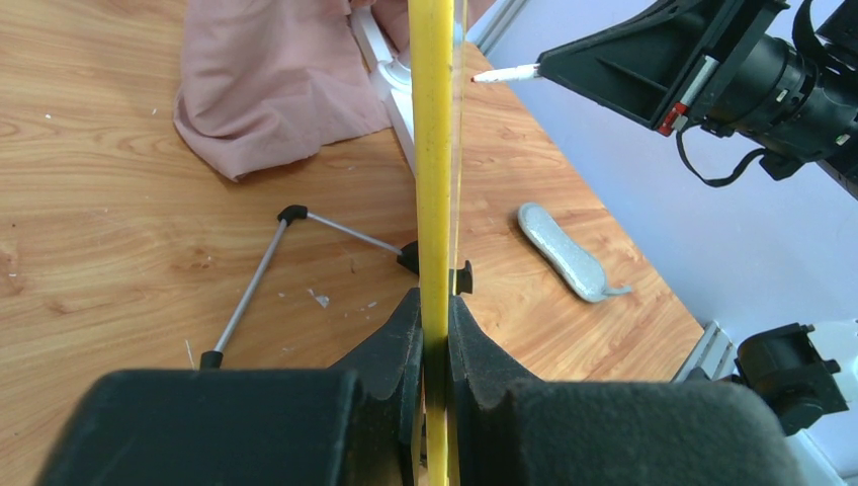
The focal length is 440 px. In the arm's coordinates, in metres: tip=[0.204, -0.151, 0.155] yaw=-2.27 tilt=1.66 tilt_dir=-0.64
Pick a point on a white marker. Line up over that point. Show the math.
White marker: at (525, 71)
Where the gripper would land: (284, 449)
Gap right in the picture: about 0.043 m
Gap up in the picture: about 0.186 m
Picture right, in the arm's axes = (cos(yaw), sin(yaw)) = (cos(-2.27), sin(-2.27)) = (-0.644, -0.765)
Picture up, in the arm's axes = (-sin(yaw), cos(yaw)) = (0.765, -0.644)
Move = gap right * picture right + gap up * picture up = 0.043 * (-0.644, -0.765) + 0.186 * (0.765, -0.644) = (0.115, -0.153) m
Goal = tip + move = (0.204, -0.151) + (0.115, -0.153) = (0.319, -0.304) m
Distance to move = sqrt(0.115^2 + (-0.153)^2) = 0.191 m
Lined up before moving (within 0.02 m)? 0.191 >= 0.02, so no
